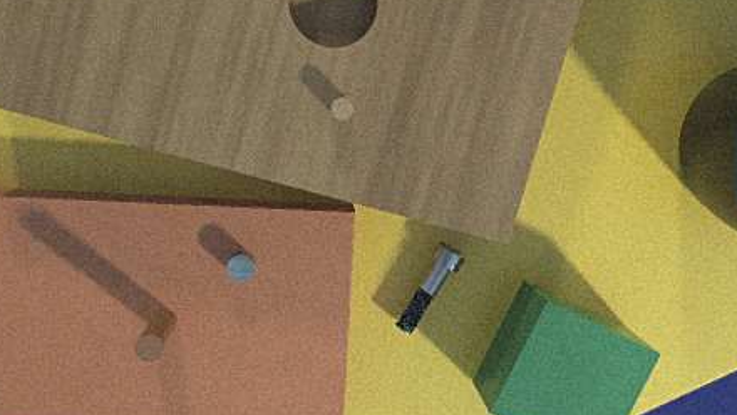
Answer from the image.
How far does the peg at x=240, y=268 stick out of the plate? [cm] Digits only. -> 0.6
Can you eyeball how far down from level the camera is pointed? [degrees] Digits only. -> 81
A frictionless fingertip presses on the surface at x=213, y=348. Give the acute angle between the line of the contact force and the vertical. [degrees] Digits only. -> 0
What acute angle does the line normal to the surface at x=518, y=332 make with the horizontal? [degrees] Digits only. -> 0
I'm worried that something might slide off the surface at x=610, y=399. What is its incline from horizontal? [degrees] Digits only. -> 0
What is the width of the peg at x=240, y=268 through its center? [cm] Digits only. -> 0.7
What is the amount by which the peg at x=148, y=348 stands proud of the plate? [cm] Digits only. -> 2.4
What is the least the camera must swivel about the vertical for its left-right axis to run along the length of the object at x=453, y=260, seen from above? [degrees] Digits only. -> 58
